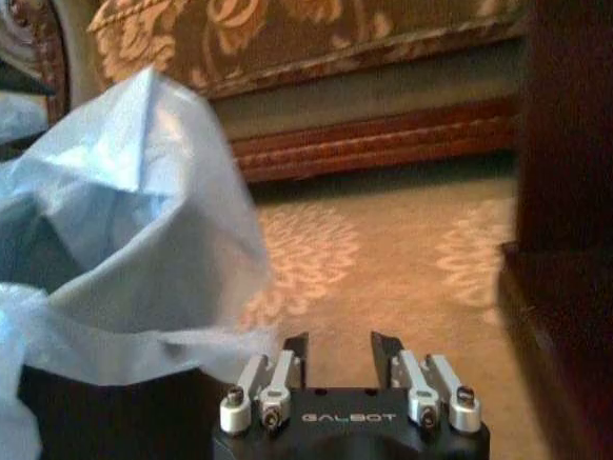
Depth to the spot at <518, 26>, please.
61.1 cm

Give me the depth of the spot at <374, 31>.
64.6 cm

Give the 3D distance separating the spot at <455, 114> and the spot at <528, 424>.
52.7 cm

